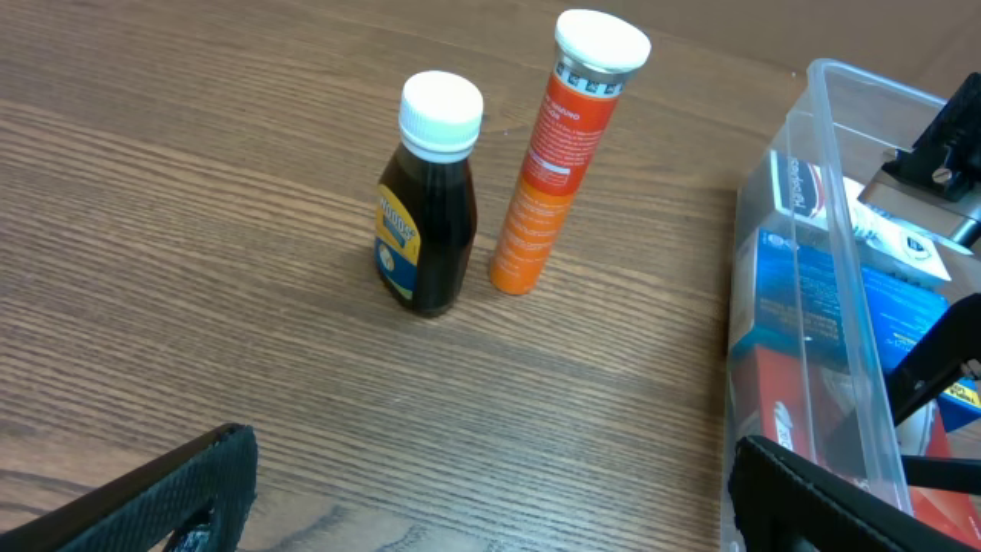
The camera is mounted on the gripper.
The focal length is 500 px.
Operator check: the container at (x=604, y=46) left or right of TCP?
Right, no doubt.
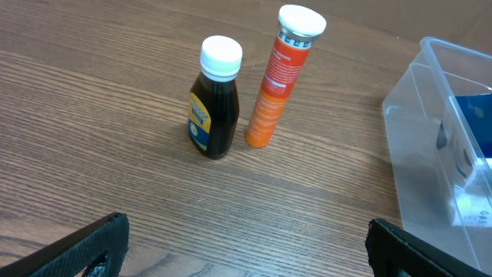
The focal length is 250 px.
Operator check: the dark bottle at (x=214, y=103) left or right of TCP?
Left, no doubt.
